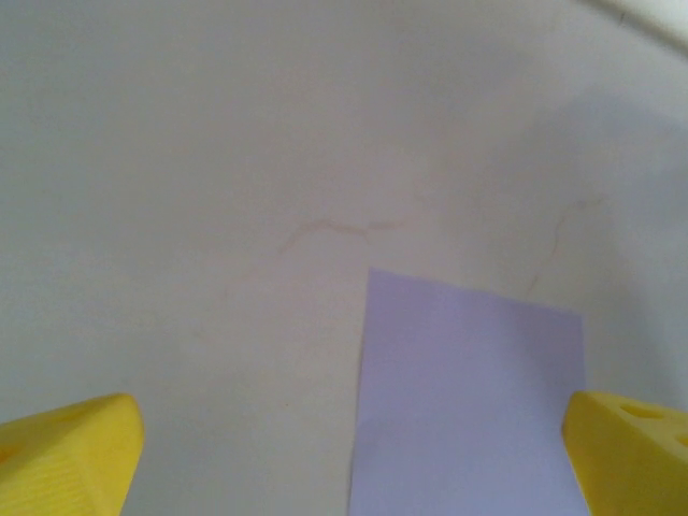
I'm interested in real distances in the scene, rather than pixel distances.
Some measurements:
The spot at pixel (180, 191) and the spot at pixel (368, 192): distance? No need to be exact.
Close to 116 mm.
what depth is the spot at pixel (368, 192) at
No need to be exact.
278 mm or so.
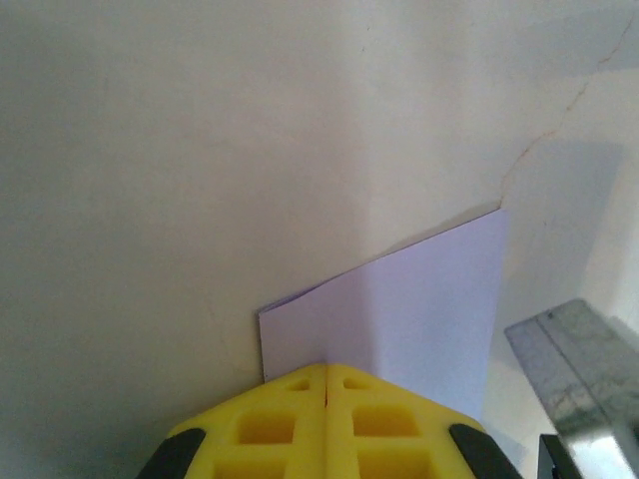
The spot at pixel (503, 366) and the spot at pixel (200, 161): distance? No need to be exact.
Close to 161 mm.
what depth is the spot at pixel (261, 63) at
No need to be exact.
64 mm or so.
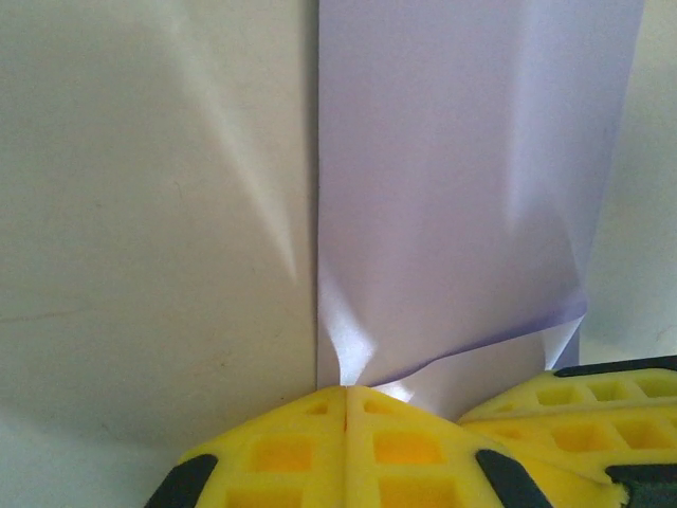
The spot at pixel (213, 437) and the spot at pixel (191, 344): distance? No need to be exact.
Close to 21 mm.
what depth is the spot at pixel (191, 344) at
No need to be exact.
71 mm or so.
